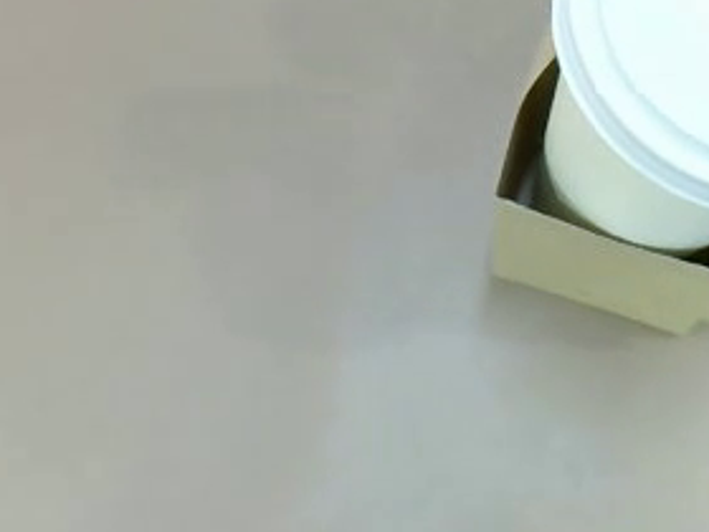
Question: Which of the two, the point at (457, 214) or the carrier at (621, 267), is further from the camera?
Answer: The farther one is the point at (457, 214).

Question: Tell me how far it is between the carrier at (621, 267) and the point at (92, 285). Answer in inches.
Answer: About 8.8 inches, straight-line.

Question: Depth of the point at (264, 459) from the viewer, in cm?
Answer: Estimated at 36.2 centimetres.

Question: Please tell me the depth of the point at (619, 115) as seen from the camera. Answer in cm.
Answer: The camera is 19.1 centimetres from the point at (619, 115).

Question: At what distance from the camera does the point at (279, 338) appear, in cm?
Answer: About 37.4 centimetres.

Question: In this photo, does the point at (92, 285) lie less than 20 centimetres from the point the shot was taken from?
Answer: No

